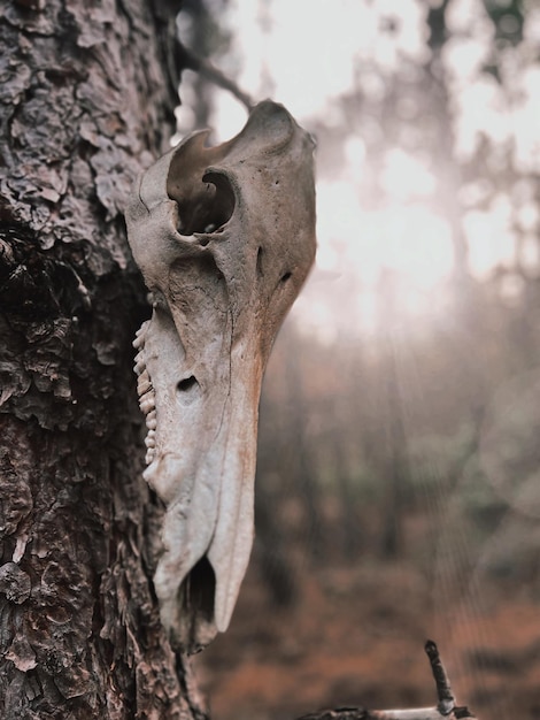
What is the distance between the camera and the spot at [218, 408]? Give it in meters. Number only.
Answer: 0.501
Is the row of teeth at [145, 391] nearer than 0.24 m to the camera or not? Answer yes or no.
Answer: no
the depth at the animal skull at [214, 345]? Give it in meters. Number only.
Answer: 0.528
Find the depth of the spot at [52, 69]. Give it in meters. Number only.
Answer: 0.673
